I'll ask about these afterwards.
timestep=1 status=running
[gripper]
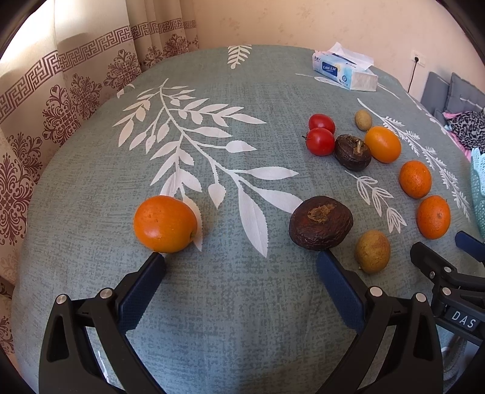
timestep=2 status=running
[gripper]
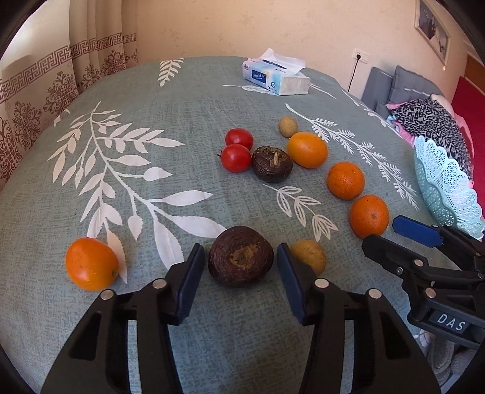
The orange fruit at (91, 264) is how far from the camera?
I'd say 81 mm.
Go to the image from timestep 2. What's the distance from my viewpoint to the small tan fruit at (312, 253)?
Approximately 111 mm.
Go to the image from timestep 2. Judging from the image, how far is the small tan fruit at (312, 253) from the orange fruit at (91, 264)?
Roughly 139 mm in a straight line.
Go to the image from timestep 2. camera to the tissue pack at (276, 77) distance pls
285 mm or so.
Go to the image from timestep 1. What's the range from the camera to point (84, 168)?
It's 162 mm away.
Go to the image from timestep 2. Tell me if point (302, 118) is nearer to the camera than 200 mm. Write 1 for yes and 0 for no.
0
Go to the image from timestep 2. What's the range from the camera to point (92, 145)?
181 mm.
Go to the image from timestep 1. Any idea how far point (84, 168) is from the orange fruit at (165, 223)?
Best guess: 165 mm.
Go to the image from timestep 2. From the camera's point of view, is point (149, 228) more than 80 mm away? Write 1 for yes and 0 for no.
1
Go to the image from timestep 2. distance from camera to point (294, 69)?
Roughly 291 mm.
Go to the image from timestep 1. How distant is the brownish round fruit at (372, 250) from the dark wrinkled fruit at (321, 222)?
Around 42 mm, point to point.
